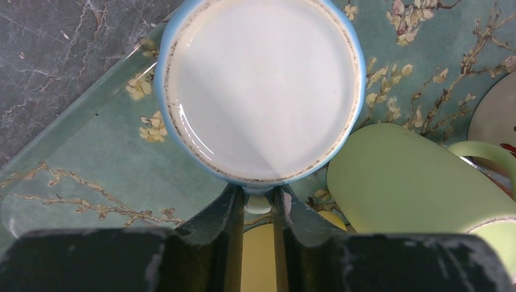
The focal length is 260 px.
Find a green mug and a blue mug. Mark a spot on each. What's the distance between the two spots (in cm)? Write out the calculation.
Green mug: at (414, 177), depth ≈ 14.1 cm
Blue mug: at (261, 91), depth ≈ 9.4 cm
Gap in the image plane ≈ 9.0 cm
Depth gap = 14.1 - 9.4 = 4.7 cm
Total distance = √(gap in the image plane² + depth gap²) = √(9.0² + 4.7²) = 10.2 cm
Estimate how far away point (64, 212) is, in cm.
19.8
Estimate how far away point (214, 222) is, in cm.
8.2
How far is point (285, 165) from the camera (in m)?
0.104
